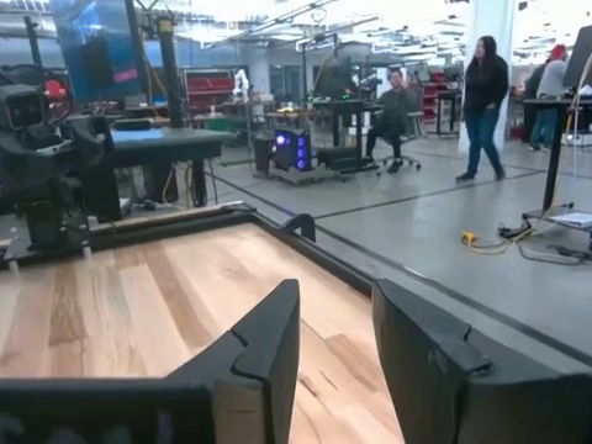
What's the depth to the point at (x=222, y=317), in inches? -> Around 18.7 inches.
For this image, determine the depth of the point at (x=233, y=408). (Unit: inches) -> Around 1.6 inches.
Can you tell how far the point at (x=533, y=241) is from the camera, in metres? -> Around 2.867 metres.
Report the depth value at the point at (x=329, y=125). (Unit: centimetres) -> Around 503.8 centimetres.
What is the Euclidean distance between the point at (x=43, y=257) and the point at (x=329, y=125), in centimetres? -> Around 464.2 centimetres.
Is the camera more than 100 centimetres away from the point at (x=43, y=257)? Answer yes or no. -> No.
